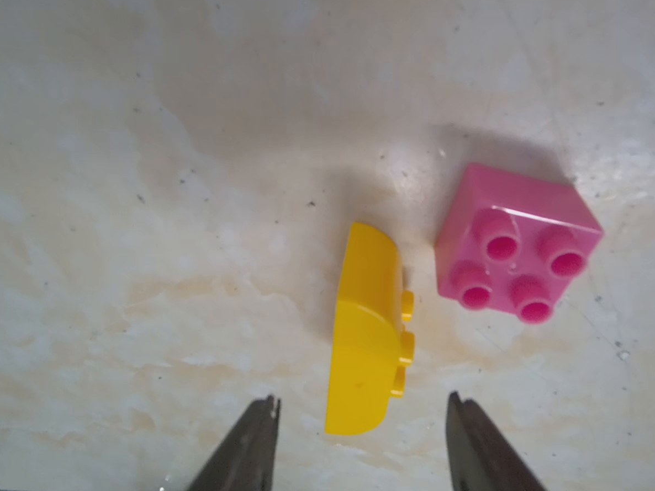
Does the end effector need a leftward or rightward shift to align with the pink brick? right
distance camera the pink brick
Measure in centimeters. 9.0
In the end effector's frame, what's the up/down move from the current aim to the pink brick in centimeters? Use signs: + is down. -4.1
